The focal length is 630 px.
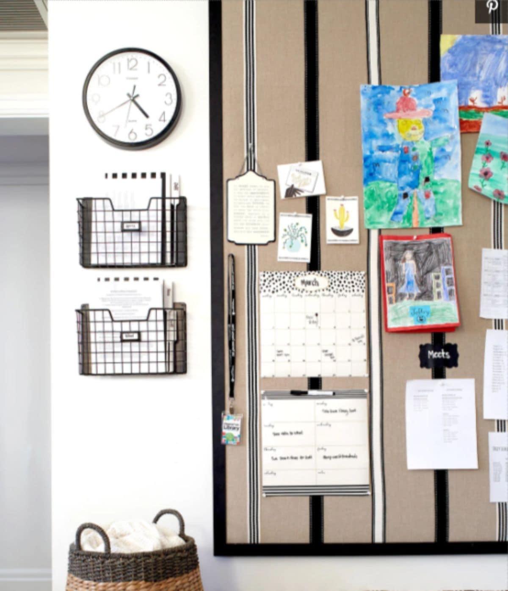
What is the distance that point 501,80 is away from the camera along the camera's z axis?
1.87 m

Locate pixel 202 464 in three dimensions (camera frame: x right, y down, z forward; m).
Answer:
(-0.15, 0.49, 1.82)

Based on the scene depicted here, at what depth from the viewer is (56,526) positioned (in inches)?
71.3

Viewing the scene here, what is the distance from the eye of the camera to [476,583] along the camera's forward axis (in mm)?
1817

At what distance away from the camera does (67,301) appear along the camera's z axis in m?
1.84

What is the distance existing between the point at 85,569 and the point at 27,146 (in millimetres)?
2265

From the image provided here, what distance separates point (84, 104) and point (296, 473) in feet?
4.03

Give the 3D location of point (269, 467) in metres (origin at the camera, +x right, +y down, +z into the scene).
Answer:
(0.04, 0.49, 1.80)

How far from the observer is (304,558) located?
1.81 metres

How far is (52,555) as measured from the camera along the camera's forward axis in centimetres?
179

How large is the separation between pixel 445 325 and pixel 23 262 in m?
2.39

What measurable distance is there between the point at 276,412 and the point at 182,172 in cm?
75

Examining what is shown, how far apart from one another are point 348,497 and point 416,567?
0.94 feet

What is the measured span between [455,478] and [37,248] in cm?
246

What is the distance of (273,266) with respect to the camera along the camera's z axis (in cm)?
184

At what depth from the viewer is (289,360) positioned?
1822mm

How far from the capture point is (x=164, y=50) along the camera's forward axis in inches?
74.2

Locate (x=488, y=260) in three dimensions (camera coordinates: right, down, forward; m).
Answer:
(0.69, -0.10, 1.85)
